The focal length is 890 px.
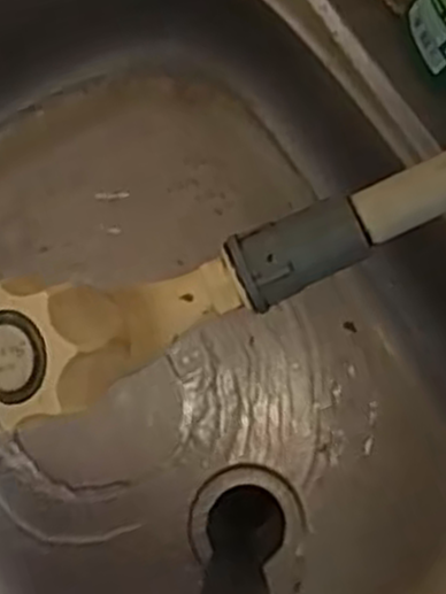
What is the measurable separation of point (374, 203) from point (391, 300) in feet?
0.783

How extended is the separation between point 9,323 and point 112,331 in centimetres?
3.4

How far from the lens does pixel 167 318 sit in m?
0.352

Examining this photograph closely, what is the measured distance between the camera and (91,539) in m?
0.566

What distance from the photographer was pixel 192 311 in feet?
1.157

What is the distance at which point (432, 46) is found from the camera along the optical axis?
1.494 feet

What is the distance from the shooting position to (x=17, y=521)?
0.573m

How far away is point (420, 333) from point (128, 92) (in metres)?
0.252

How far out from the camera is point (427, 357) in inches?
22.52

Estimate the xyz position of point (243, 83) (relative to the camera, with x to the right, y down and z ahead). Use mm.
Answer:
(14, -144, 590)

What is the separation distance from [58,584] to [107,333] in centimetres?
30.8

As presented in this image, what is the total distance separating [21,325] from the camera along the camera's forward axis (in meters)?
0.295

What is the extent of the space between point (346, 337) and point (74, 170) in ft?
0.688

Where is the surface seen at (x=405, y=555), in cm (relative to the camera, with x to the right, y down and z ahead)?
(10.9, 15.3, 55.6)

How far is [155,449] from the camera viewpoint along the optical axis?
22.44 inches

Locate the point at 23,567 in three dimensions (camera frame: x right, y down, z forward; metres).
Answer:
(-0.119, 0.160, 0.567)

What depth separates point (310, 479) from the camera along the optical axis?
56.9 cm

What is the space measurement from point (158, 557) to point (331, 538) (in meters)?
0.105
